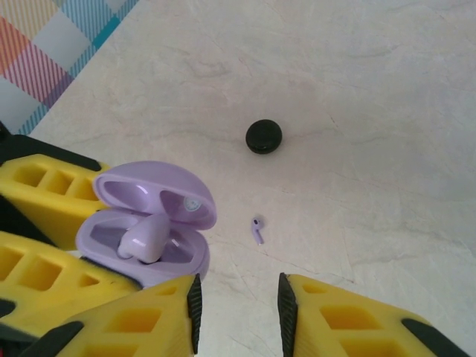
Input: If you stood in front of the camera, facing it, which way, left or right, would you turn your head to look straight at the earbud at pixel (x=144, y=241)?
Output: Right.
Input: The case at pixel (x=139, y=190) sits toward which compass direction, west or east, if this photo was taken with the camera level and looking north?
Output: West.
